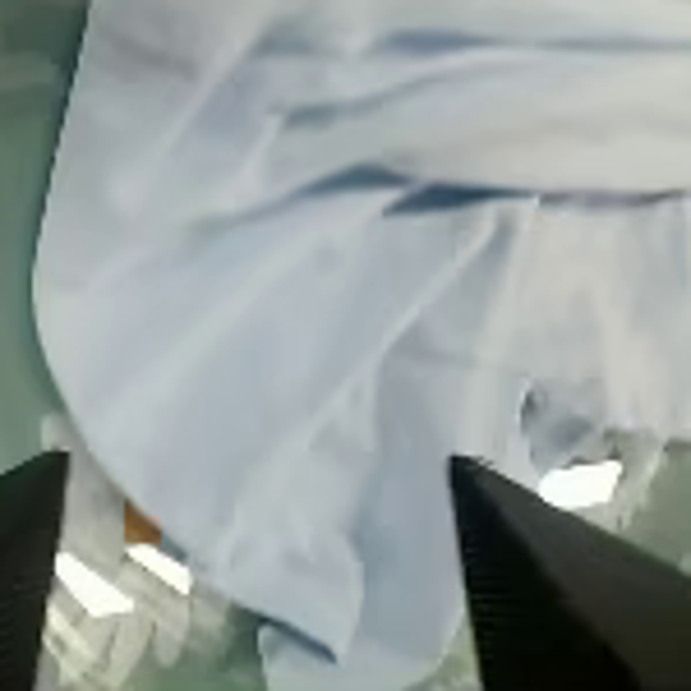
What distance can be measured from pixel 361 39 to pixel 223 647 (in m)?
0.195

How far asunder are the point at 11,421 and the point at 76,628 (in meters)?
0.072

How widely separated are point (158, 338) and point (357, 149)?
0.287 feet

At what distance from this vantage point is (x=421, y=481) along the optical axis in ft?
1.339

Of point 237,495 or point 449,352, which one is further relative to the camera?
point 449,352

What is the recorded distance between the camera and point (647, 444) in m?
0.575

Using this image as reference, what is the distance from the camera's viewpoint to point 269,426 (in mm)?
339

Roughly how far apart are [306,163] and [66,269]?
0.085 meters

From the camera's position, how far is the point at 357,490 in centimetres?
38.9

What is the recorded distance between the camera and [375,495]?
397 millimetres

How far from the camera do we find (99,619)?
1.019 ft

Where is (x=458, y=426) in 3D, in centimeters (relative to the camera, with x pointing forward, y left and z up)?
(41.7, -4.2, -3.0)

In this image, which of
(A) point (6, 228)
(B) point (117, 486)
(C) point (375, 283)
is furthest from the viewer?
(C) point (375, 283)

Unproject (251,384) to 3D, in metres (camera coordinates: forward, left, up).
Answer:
(0.326, 0.028, -0.012)

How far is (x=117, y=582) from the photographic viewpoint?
0.310 metres

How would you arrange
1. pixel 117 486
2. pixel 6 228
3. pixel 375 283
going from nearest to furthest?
pixel 6 228, pixel 117 486, pixel 375 283

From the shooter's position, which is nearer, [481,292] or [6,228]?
[6,228]

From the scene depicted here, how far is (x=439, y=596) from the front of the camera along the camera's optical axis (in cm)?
43.2

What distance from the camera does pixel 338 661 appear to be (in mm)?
408

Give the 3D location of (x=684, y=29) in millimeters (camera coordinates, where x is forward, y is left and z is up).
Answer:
(467, -140, 131)

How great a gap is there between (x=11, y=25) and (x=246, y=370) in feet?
0.413

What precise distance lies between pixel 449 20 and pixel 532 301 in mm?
131

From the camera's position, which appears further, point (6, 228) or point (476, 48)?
point (476, 48)
